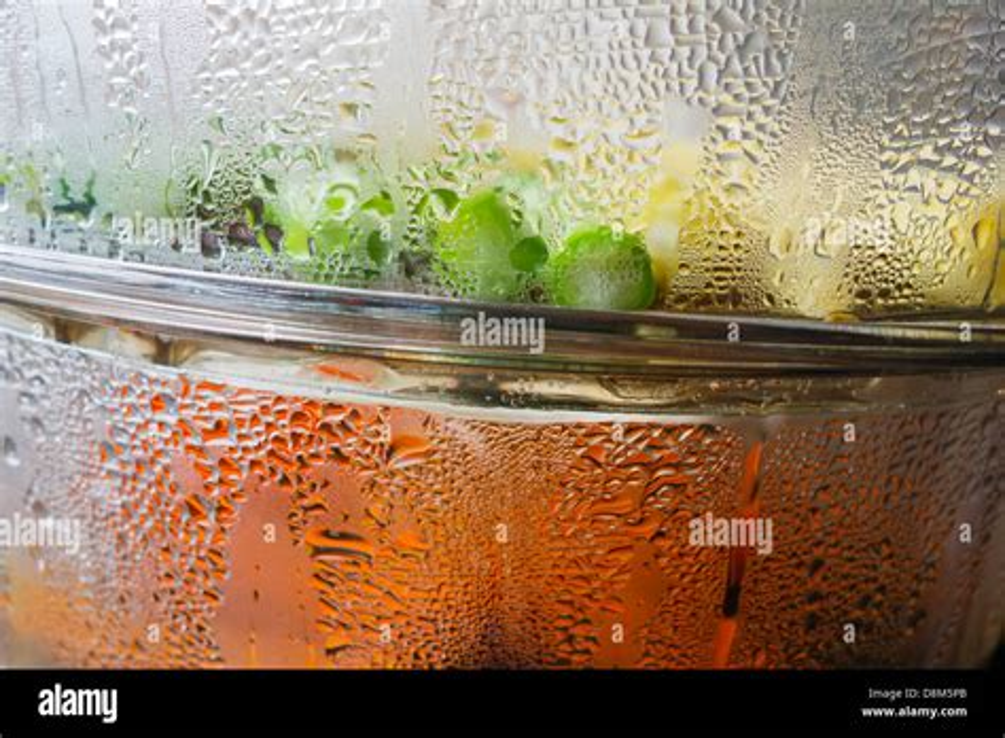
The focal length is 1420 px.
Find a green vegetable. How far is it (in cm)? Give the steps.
Pixel: (480, 249)
Endpoints: (473, 196), (486, 297)
Size in the image = sqrt((486 - 473)^2 + (297 - 196)^2) = 102 px
Actual size: about 2.5 cm
Depth = focal length * actual size / size in the image = 1420 * 2.5 / 102 = 34.8 cm
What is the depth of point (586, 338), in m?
0.340
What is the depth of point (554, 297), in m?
0.348
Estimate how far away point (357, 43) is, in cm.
34.2
